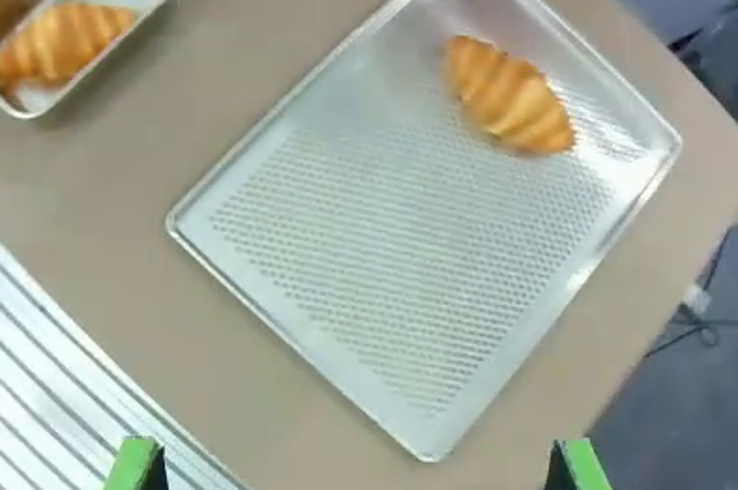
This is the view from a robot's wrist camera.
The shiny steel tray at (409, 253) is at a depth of 0.585 metres.
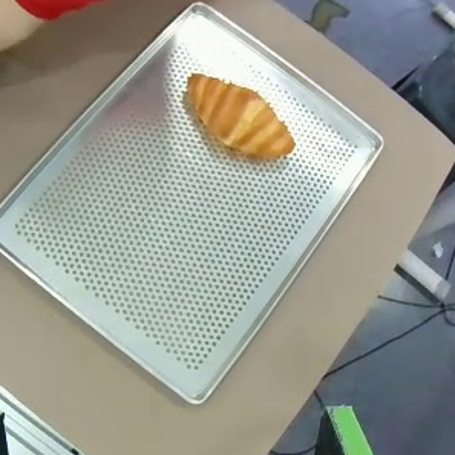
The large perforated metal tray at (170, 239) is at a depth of 0.617 metres.
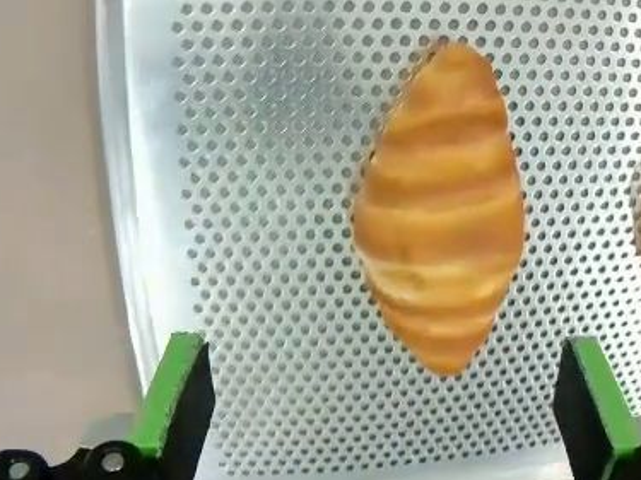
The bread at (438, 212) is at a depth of 0.230 metres.
